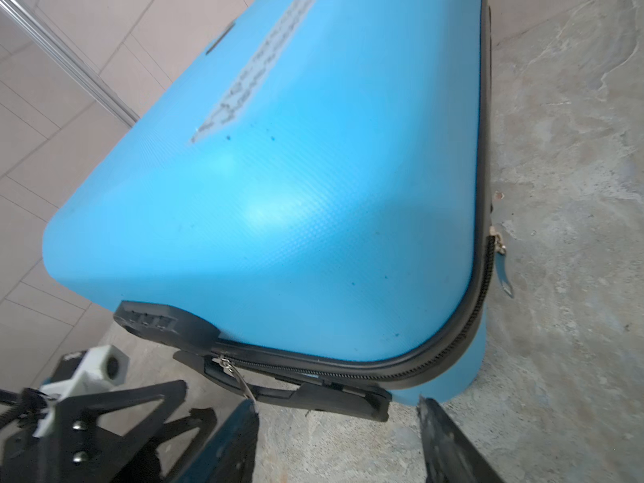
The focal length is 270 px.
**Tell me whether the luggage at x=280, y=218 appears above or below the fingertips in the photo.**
In the photo, the luggage at x=280, y=218 is above the fingertips.

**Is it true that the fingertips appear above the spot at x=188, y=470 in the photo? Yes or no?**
Yes.

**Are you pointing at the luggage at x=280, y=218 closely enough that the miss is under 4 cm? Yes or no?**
No.

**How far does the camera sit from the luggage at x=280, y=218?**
7.9 cm from the camera.

